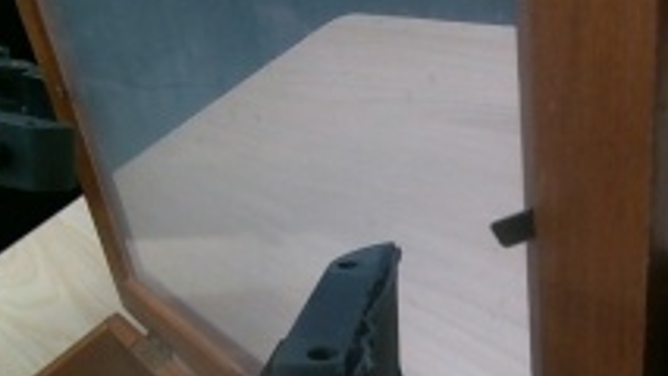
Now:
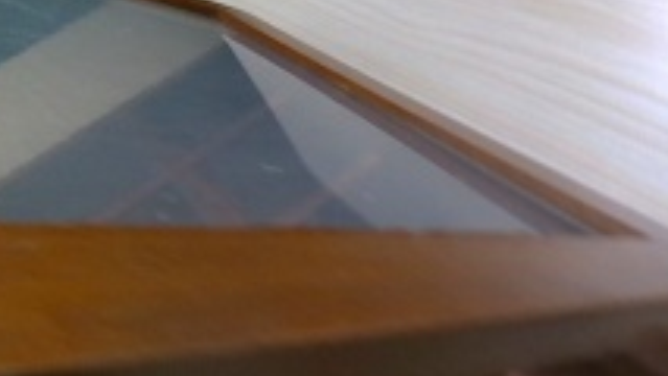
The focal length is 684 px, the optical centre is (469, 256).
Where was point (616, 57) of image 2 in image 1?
hidden
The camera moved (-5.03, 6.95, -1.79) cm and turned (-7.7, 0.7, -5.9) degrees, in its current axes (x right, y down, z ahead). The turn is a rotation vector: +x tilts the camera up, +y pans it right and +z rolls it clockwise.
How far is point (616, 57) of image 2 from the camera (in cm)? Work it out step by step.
Same point in image 1: hidden, so can't triangulate
Estimated depth ≈ 32.2 cm
